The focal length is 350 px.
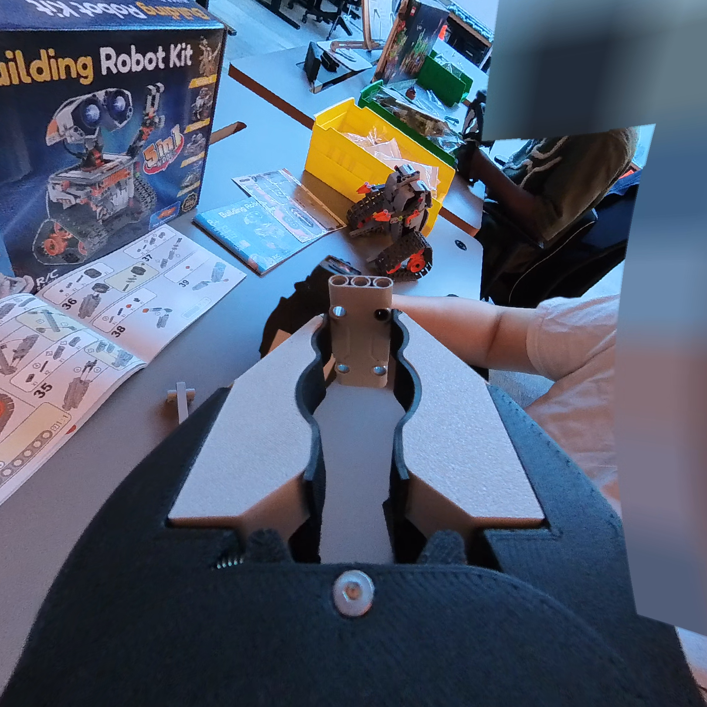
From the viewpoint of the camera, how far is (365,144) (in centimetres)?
76.0

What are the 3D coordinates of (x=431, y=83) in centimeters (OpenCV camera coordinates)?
(34.9, -118.0, 149.9)

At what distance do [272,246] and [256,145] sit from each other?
285mm

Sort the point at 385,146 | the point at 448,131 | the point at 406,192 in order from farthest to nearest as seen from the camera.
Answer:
the point at 448,131, the point at 385,146, the point at 406,192

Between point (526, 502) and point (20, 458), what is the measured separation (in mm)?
364

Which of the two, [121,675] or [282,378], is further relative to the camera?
[282,378]

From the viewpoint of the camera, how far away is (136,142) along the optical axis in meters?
0.34

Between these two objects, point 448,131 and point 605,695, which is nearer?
point 605,695

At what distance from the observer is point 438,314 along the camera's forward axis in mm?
499

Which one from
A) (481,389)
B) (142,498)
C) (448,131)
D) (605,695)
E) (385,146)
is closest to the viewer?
(605,695)

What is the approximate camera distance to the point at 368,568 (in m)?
0.05

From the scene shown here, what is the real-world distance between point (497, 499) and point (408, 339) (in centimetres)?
5.8

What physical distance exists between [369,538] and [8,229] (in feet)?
1.36

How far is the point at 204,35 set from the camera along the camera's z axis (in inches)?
13.25

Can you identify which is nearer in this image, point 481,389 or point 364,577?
point 364,577

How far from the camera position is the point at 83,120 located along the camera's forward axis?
28.3 centimetres

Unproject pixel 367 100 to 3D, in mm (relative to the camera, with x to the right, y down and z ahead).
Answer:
(40, -646, 883)

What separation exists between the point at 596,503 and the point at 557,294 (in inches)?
58.54

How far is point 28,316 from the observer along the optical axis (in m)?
0.32

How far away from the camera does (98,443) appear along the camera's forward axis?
310mm

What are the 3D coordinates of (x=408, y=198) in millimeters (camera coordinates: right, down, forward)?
(87, -235, 527)

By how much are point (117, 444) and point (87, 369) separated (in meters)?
0.07

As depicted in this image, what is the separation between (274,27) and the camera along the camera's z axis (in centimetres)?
330.4
